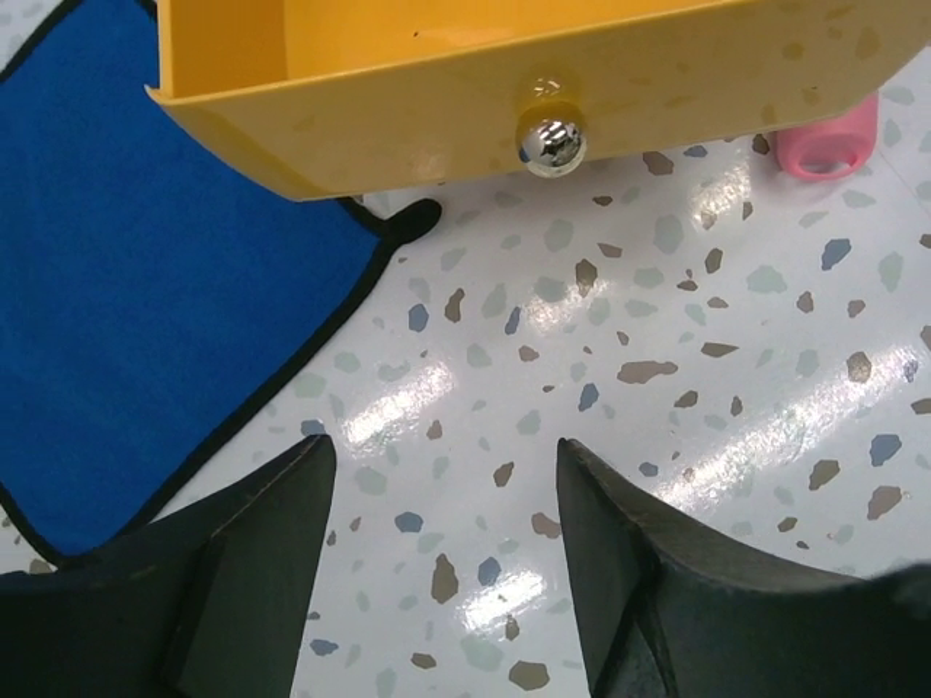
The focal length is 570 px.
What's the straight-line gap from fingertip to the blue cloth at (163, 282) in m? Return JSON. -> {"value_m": 0.272}
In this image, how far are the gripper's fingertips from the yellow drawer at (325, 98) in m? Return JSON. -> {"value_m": 0.103}
